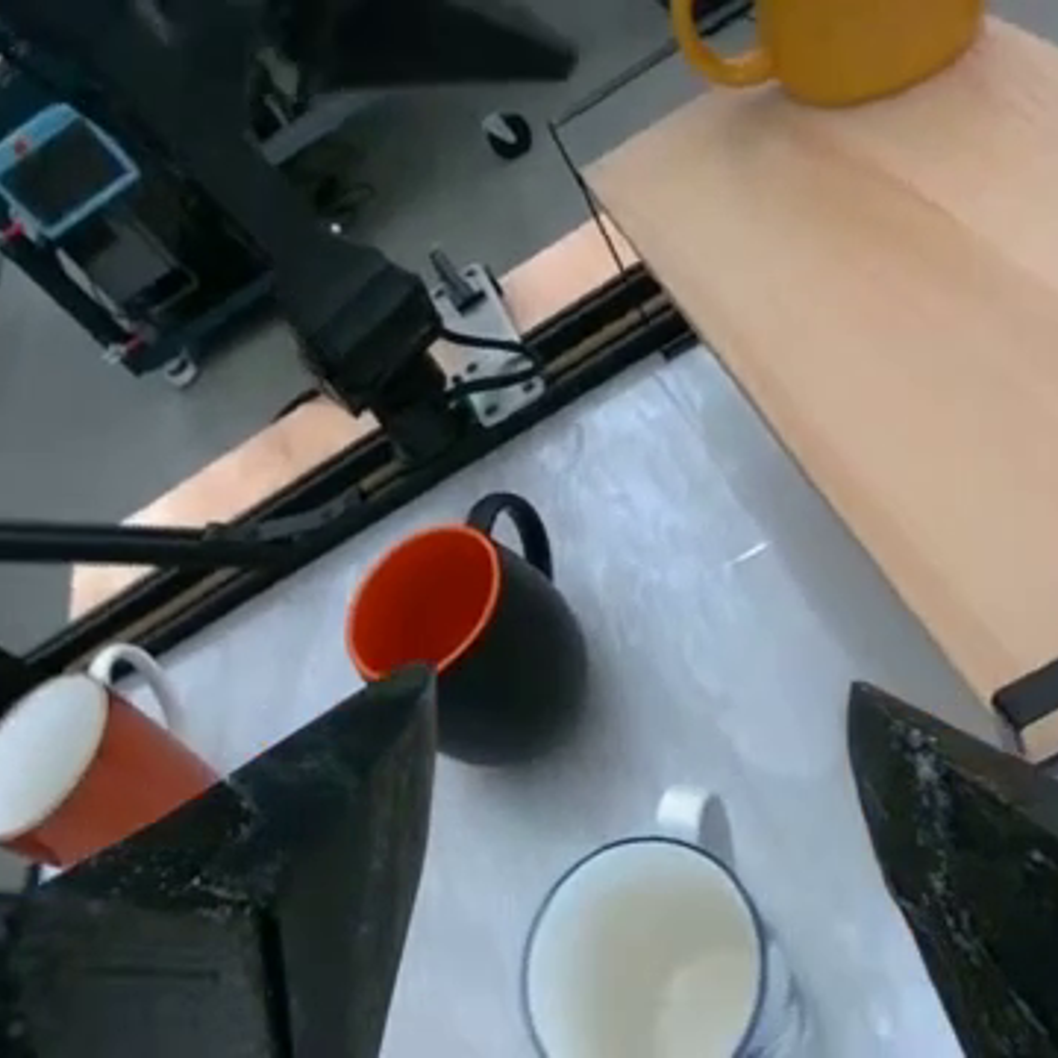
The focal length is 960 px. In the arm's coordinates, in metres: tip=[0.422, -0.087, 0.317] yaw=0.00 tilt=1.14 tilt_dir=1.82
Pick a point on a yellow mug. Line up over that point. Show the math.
Yellow mug: pixel (847, 48)
Spot straight below the gripper: (924, 1038)
Error right in the picture ≈ 0.073 m (measured parallel to the ground, though from here the point appears left of the landing spot)
Error up in the picture ≈ 0.389 m
Picture right, in the arm's axes = (cos(yaw), sin(yaw)) = (cos(0.00), sin(0.00)) = (1.000, 0.000)
Picture up, in the arm's axes = (-sin(yaw), cos(yaw)) = (0.000, 1.000)
Move = error right · picture right + error up · picture up = 0.073 · (1.000, 0.000) + 0.389 · (0.000, 1.000) = (0.073, 0.389) m
Target = tip + move = (0.422, -0.087) + (0.073, 0.389) = (0.495, 0.302) m
Distance to move = √(0.073² + 0.389²) = 0.396 m
Lined up before moving (within 0.02 m)? 0.396 ≥ 0.02, so no
